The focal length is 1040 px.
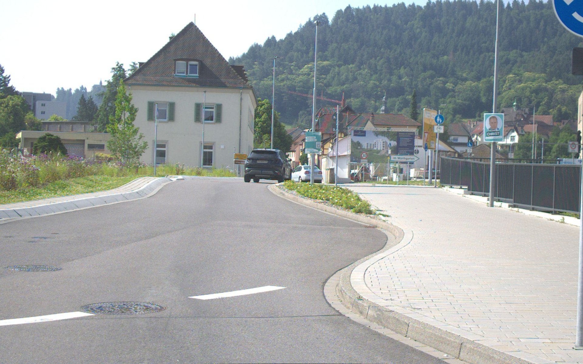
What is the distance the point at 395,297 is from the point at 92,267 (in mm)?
4542

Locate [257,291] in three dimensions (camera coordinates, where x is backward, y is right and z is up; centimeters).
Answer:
(-1146, -35, -124)

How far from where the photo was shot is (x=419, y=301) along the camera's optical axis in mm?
10135

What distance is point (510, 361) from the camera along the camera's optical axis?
726cm

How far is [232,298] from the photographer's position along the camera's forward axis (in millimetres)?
10857

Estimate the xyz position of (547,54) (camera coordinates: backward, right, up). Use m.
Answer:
(-7.68, 1.90, 0.91)

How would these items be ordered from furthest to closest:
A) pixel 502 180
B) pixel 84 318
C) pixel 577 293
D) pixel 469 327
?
pixel 502 180
pixel 577 293
pixel 84 318
pixel 469 327

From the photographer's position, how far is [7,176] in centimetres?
2754

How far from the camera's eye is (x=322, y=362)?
7.65 meters

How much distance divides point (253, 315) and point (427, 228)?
425 inches

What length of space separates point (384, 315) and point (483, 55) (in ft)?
9.42

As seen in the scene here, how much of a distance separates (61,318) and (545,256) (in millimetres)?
7879

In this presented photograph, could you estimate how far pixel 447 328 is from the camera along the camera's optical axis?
852cm

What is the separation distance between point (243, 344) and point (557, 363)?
2.42 metres

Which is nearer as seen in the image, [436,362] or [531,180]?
[436,362]

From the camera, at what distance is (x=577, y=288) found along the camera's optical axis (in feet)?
37.2

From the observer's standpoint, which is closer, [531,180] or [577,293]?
[577,293]

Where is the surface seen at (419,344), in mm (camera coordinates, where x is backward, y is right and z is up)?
(-8423, 1051, -1338)

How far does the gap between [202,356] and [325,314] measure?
2418 mm

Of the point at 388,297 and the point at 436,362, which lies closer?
the point at 436,362

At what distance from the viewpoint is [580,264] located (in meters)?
13.8

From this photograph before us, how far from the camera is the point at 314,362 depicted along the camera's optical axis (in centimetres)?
765

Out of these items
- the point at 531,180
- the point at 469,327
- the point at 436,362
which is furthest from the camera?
the point at 531,180
